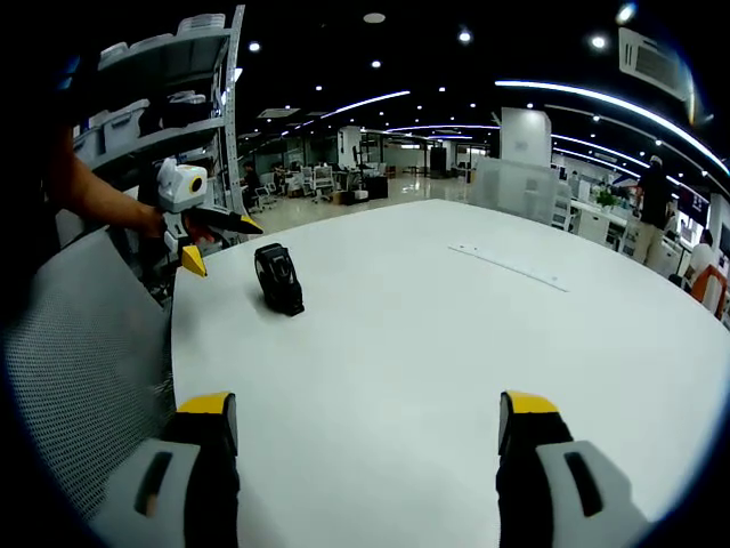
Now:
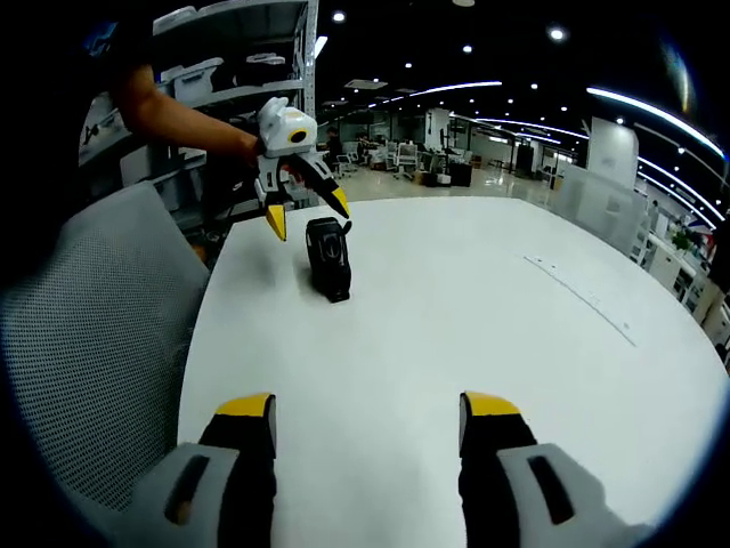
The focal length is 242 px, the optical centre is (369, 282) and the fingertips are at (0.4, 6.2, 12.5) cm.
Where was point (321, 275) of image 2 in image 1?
[275, 295]
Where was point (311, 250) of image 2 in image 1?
[263, 274]
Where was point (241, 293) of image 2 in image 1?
[203, 324]
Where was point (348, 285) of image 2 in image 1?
[301, 300]
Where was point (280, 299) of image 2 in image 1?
[240, 322]
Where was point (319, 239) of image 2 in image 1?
[270, 262]
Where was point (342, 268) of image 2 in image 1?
[292, 285]
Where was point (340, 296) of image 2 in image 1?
[298, 308]
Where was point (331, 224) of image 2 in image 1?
[276, 249]
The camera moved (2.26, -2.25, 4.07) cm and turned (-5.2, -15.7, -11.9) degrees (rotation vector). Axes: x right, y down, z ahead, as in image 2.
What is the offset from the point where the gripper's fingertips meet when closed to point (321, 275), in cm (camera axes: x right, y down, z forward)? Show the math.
In image 1: (275, 295)
Lens distortion: too large to triangulate
Estimated depth: about 30.8 cm
Right of the camera = (x - centre x) * depth / focal length = (321 - 369) * 30.8 / 242 = -6.1 cm
Down from the camera = (y - centre y) * depth / focal length = (275 - 282) * 30.8 / 242 = -0.9 cm
From the fingertips = (right, down, depth) - fingertips = (-6.1, -0.9, 30.8) - (0.4, 6.2, 12.5) = (-6.5, -7.1, 18.3) cm
Between the fingers? no
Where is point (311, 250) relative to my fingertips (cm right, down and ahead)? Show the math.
In image 1: (263, 274)
Lens distortion: too large to triangulate
Estimated depth: about 31.2 cm
Right of the camera = (x - centre x) * depth / focal length = (311 - 369) * 31.2 / 242 = -7.5 cm
Down from the camera = (y - centre y) * depth / focal length = (250 - 282) * 31.2 / 242 = -4.1 cm
From the fingertips = (right, down, depth) - fingertips = (-7.5, -4.1, 31.2) - (0.4, 6.2, 12.5) = (-7.9, -10.3, 18.7) cm
Between the fingers? no
